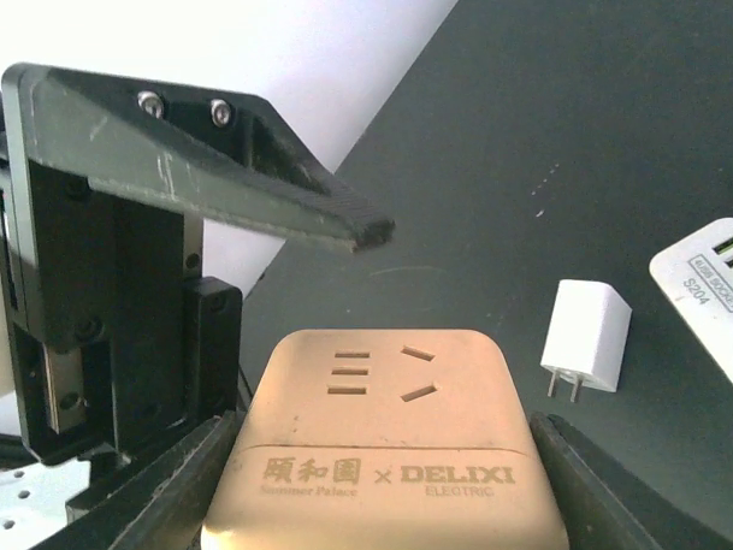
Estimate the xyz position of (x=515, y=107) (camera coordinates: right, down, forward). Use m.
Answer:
(0.131, -0.147, 0.414)

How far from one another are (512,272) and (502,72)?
213mm

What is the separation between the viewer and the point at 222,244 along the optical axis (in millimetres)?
621

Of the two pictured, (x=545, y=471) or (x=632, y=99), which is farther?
(x=632, y=99)

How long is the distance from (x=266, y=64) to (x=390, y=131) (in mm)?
166

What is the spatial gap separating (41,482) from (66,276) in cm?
27.1

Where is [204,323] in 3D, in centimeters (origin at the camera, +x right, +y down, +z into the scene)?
(-5.5, 1.6, 16.0)

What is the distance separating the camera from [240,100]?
0.133 meters

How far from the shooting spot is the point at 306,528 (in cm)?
6.9

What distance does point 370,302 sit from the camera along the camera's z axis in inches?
17.39

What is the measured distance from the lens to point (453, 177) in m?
0.433

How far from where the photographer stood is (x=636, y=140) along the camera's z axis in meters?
0.324

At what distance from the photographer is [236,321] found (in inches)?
6.85

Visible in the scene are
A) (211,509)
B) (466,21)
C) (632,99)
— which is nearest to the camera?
(211,509)

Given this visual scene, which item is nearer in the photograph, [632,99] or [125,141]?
[125,141]

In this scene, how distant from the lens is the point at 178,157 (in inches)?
3.58

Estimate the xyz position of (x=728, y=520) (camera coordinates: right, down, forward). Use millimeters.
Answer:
(170, 115, 217)

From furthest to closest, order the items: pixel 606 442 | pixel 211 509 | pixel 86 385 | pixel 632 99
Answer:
pixel 632 99 > pixel 606 442 > pixel 86 385 > pixel 211 509

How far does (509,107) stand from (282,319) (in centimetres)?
31.8

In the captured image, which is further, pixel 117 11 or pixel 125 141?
pixel 117 11

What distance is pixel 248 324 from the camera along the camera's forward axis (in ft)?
1.881

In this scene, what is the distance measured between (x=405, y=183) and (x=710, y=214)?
267mm

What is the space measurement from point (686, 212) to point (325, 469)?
0.972ft
